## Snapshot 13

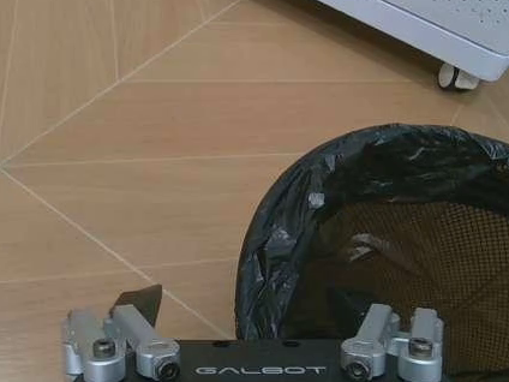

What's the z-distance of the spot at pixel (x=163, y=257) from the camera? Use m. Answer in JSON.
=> {"estimate_m": 0.491}
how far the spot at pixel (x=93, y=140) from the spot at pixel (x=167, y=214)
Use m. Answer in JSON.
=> {"estimate_m": 0.140}
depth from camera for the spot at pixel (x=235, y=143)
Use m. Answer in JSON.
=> {"estimate_m": 0.610}
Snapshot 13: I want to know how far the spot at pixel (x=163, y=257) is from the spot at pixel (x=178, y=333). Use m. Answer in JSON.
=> {"estimate_m": 0.084}
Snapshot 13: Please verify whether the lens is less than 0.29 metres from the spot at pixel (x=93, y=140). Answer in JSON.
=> {"estimate": false}
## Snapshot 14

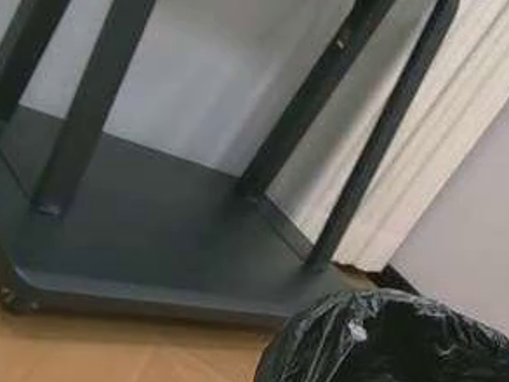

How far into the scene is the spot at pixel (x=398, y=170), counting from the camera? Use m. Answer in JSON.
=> {"estimate_m": 1.424}
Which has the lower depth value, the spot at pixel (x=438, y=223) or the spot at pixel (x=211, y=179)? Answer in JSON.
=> {"estimate": "spot at pixel (x=211, y=179)"}
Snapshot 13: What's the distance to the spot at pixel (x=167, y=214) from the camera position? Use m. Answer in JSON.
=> {"estimate_m": 0.525}
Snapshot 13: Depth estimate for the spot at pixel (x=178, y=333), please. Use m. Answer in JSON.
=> {"estimate_m": 0.444}
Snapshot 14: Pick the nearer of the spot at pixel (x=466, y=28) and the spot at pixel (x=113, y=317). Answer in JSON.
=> {"estimate": "spot at pixel (x=113, y=317)"}
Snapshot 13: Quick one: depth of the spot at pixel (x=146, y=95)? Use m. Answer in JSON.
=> {"estimate_m": 0.633}
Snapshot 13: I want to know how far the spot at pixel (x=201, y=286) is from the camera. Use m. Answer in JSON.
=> {"estimate_m": 0.481}
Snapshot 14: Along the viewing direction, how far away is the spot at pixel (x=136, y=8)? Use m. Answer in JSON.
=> {"estimate_m": 0.737}
